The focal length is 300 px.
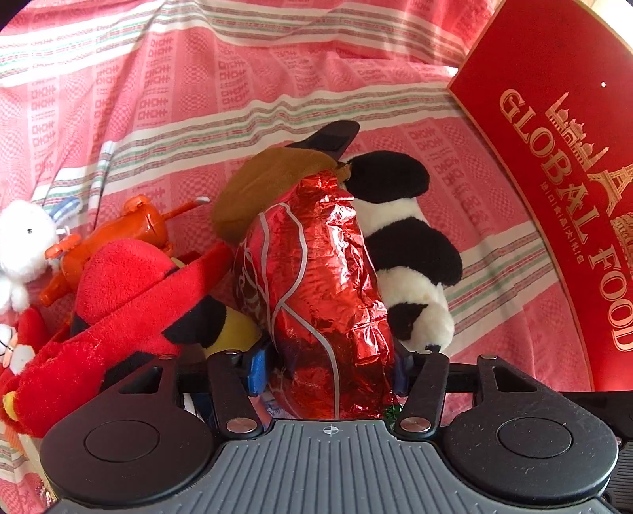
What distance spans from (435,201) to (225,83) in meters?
0.30

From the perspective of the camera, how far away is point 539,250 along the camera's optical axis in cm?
28.5

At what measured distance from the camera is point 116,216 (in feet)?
0.77

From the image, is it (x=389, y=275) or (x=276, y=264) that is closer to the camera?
(x=276, y=264)

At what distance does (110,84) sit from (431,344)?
475 millimetres

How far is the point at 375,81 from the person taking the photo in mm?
355

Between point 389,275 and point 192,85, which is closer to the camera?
point 389,275

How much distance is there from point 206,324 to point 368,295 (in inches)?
3.43

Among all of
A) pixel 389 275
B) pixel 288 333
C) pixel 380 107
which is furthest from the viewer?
pixel 380 107

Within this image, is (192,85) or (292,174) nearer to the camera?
(292,174)

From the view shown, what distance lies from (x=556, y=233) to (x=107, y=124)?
56.1cm

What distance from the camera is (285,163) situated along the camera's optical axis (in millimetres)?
215

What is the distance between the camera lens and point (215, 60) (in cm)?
30.7

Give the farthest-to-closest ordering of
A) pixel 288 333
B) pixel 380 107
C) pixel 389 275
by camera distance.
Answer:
1. pixel 380 107
2. pixel 389 275
3. pixel 288 333

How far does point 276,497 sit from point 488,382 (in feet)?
0.21

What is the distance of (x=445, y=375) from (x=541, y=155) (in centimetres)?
31.4

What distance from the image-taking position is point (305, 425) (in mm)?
62

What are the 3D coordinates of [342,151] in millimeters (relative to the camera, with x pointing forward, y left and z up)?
(225, -11, 94)

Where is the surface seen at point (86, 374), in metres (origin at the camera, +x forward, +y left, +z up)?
(0.086, 0.100, -0.043)

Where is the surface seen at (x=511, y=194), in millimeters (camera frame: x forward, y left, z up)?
(308, -226, 92)

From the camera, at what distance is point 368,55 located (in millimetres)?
389

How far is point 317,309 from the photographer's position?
0.378 ft

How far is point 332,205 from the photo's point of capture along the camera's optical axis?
12.7cm
